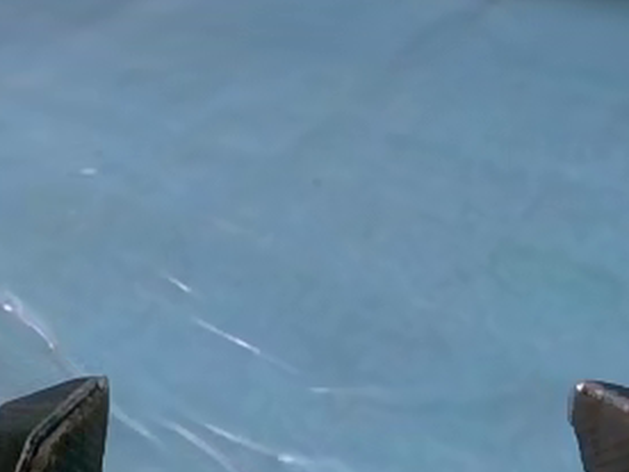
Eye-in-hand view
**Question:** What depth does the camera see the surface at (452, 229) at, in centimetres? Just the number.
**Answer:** 27.6

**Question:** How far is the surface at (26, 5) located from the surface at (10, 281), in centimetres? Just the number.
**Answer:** 23.9

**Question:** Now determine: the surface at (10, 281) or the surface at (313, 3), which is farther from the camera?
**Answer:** surface at (313, 3)

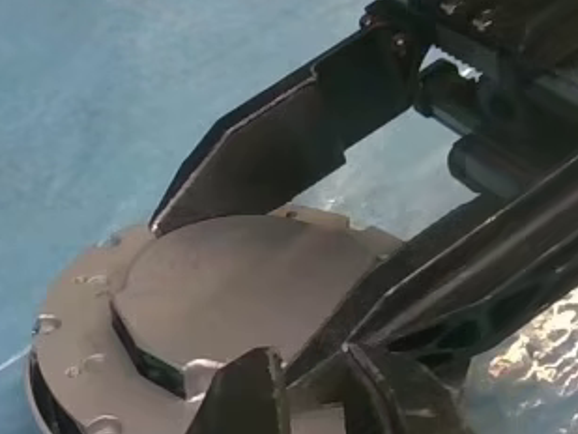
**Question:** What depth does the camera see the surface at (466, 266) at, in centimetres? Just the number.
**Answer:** 11.9

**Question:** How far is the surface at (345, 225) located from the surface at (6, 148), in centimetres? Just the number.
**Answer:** 13.6

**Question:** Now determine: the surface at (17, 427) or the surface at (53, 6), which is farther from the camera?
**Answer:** surface at (53, 6)

